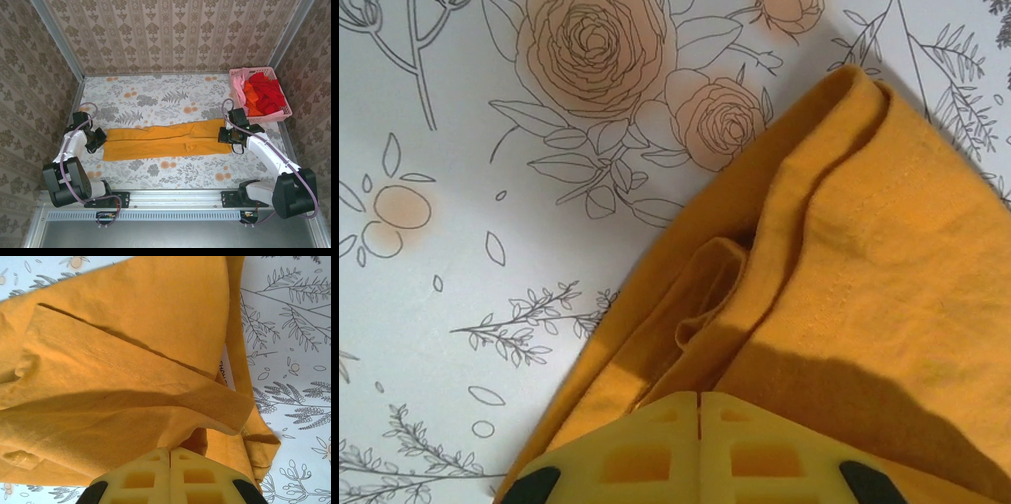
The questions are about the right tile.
Prompt: Depth-wise, pixel (491,67) or pixel (571,416): which comes first?
Options: pixel (491,67) | pixel (571,416)
Response: pixel (491,67)

Prompt: What's the depth of the shirt at pixel (895,271) in this frame?
Options: 5.3 inches | 3.2 inches | 2.0 inches | 1.2 inches
Response: 5.3 inches

Prompt: Seen from the camera, which is farther off, pixel (709,348) or pixel (680,474)?
Options: pixel (709,348) | pixel (680,474)
Response: pixel (709,348)

Prompt: camera to pixel (401,45) distance pls
Options: 7.7 inches | 4.2 inches
Response: 4.2 inches

